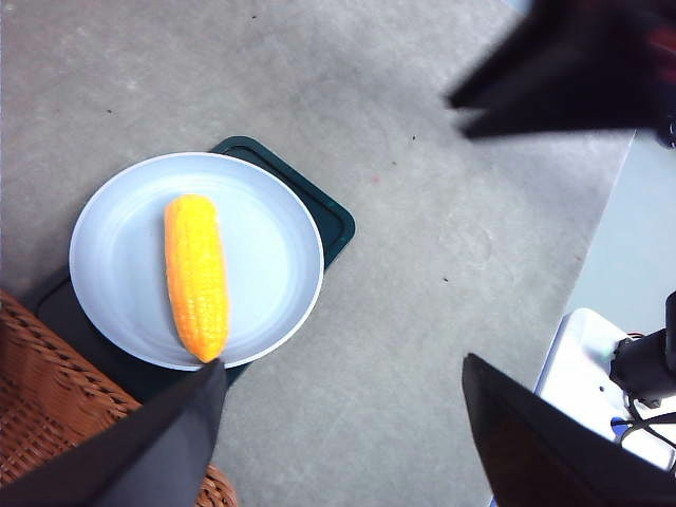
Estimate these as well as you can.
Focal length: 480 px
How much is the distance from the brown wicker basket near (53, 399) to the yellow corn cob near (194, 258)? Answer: Around 13.8 cm, point to point.
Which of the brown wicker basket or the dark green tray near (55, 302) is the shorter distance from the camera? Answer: The brown wicker basket is nearer.
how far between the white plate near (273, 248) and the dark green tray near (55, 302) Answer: I'd say 18.2 cm.
